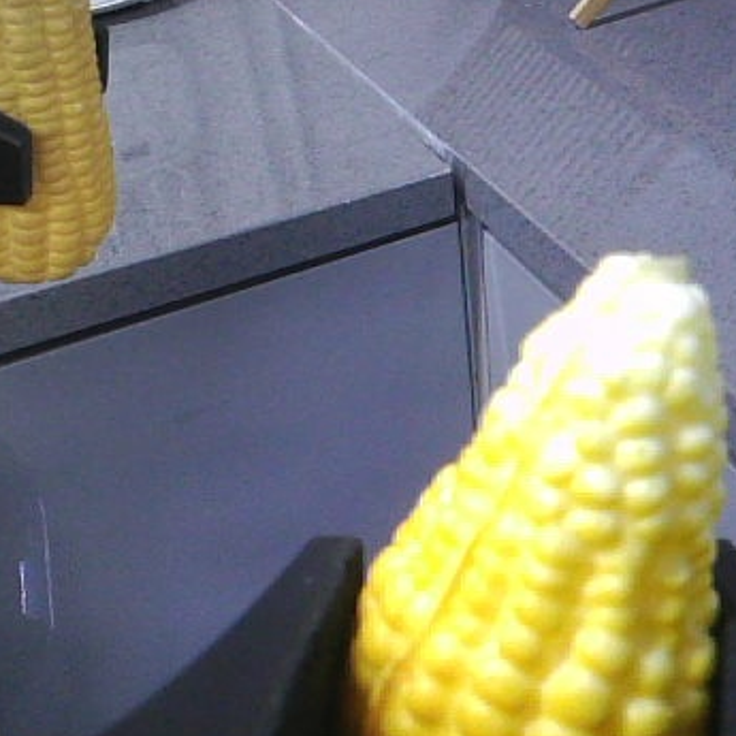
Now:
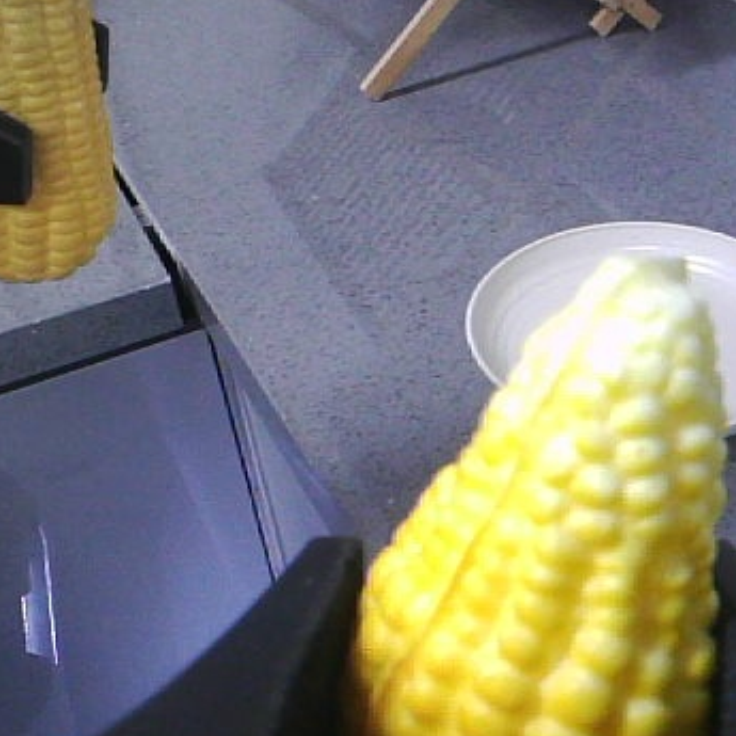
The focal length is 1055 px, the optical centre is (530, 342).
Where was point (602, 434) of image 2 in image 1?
moved
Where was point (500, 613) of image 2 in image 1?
moved
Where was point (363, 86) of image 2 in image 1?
[569, 16]
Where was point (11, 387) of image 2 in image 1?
[315, 262]
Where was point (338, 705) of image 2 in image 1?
on the gripper
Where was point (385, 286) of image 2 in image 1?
[642, 174]
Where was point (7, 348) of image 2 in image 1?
[318, 226]
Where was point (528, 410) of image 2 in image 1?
moved
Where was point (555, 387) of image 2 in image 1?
moved
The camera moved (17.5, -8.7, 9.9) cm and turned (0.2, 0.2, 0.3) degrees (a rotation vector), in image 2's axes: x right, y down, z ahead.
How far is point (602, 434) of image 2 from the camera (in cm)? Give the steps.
Match in image 1: it moved, so can't triangulate
Estimated depth ≈ 9.1 cm
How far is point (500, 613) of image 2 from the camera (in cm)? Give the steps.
Match in image 1: it moved, so can't triangulate
Estimated depth ≈ 9.3 cm
